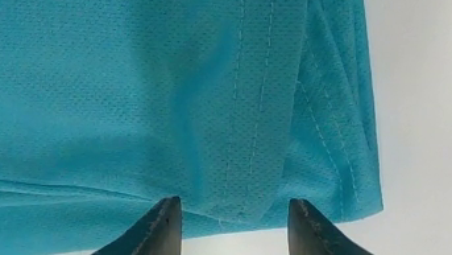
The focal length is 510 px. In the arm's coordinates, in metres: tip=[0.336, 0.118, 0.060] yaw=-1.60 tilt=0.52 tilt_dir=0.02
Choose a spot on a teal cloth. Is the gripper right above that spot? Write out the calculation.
Teal cloth: at (75, 27)
Going straight down, the gripper lands at: (237, 162)
Gap right in the image ≈ -0.050 m
Gap up in the image ≈ 0.045 m
Image right, in the arm's axes = (cos(yaw), sin(yaw)) = (cos(-1.60), sin(-1.60)) = (-0.029, -1.000)
Image up, in the arm's axes = (-sin(yaw), cos(yaw)) = (1.000, -0.029)
Move = gap right * image right + gap up * image up = -0.050 * (-0.029, -1.000) + 0.045 * (1.000, -0.029) = (0.046, 0.049) m
New position = tip + move = (0.336, 0.118) + (0.046, 0.049) = (0.382, 0.167) m
Length of the move = sqrt(0.046^2 + 0.049^2) = 0.067 m
Lined up (within 0.02 m)? 0.067 >= 0.02, so no
